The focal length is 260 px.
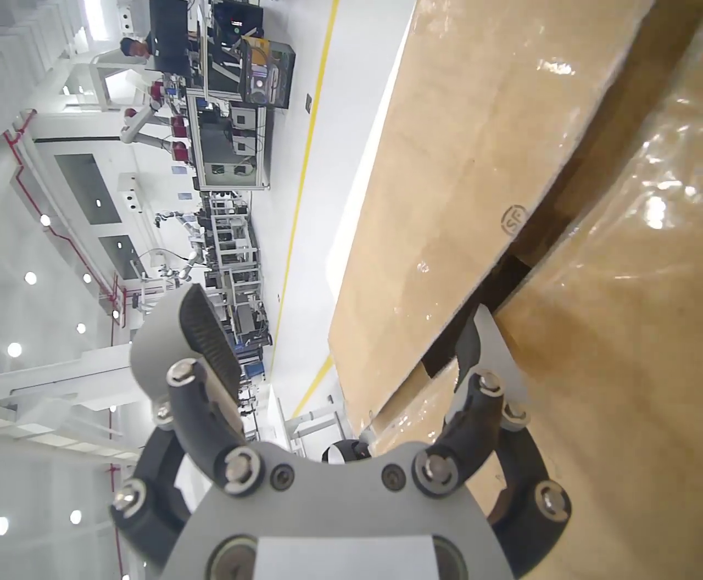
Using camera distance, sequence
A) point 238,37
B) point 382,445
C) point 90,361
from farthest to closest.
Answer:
point 90,361
point 238,37
point 382,445

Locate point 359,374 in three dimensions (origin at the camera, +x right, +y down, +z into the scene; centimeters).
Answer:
(1.5, 6.8, 21.6)

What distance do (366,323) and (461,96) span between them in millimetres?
142

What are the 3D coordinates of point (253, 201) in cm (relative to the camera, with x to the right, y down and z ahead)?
(-159.6, -165.3, 472.3)

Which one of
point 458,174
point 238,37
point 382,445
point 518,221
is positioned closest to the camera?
point 518,221

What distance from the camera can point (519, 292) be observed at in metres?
0.102

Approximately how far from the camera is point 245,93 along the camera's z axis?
2.316 metres

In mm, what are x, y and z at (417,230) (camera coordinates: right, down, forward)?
(38, -31, 131)

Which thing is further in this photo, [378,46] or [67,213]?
[67,213]

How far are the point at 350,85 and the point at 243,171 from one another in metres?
2.224

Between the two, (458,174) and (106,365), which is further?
(106,365)

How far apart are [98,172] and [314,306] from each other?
5466mm

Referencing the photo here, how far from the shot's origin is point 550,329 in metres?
0.092

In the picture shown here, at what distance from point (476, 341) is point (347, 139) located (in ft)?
6.070

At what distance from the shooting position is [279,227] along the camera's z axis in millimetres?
3416

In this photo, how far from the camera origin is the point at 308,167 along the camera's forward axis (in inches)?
89.41

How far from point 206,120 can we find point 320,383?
3.356m

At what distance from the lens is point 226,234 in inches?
203.54

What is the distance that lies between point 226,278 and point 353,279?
5.515 metres

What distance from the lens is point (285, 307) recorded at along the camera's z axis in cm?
384.8

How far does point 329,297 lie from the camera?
232.0 centimetres

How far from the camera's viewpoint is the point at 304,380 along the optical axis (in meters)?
3.521

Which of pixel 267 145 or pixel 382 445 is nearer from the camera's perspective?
pixel 382 445
